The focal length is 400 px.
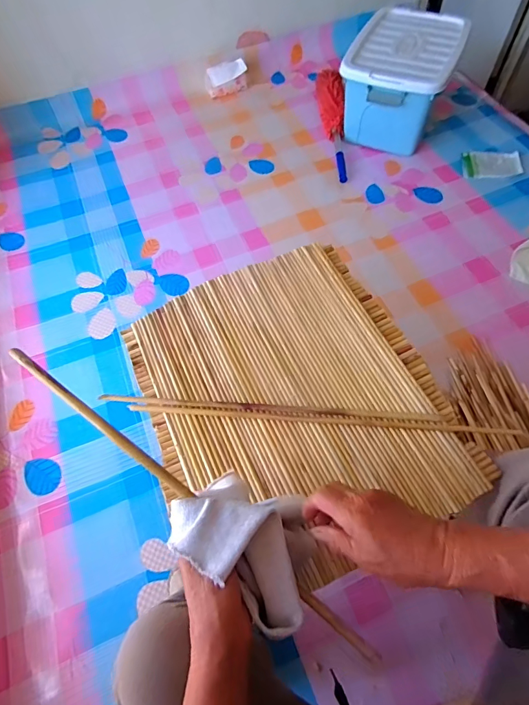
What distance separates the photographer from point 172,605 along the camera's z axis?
388 mm

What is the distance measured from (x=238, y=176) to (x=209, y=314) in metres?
0.727

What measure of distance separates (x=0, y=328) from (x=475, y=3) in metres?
2.436

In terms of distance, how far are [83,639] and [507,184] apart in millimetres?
1486

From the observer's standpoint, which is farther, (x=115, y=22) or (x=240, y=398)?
(x=115, y=22)

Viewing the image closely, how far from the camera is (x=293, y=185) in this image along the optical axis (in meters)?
1.170

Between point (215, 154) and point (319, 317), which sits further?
point (215, 154)

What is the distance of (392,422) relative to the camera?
1.938 feet

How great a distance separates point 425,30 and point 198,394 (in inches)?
49.23

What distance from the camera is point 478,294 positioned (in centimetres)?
102.3

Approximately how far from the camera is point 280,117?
1.335 metres

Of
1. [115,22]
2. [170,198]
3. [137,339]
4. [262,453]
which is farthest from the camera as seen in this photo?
[115,22]

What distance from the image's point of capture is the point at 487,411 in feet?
2.708

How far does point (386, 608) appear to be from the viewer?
69.3 centimetres

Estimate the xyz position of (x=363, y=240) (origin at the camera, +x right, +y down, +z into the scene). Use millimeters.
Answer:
(262, -299, 1061)

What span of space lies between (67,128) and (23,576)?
128.9cm

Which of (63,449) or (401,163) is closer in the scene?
(63,449)

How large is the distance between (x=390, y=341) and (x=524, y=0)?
196.1 cm

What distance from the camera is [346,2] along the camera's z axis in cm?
142.8

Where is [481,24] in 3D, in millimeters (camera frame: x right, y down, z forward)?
(1025, -1548, 1872)

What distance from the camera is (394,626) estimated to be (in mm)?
682

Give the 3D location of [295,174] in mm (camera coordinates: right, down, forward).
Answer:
(94, -544, 1221)

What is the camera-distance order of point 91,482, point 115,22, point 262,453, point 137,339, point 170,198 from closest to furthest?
point 262,453
point 137,339
point 91,482
point 170,198
point 115,22
